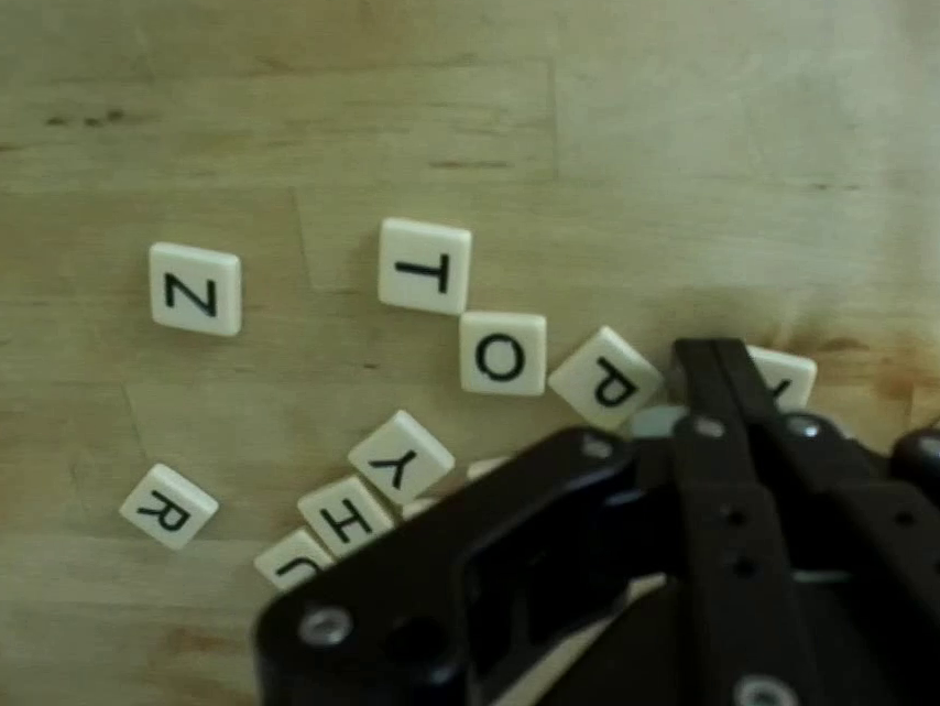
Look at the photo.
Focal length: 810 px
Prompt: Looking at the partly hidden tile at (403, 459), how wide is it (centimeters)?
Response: About 1.9 cm

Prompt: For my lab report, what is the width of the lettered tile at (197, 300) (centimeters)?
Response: About 2.0 cm

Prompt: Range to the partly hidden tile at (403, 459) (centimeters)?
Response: About 18.9 cm

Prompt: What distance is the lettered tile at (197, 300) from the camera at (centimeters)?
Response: About 17.7 cm

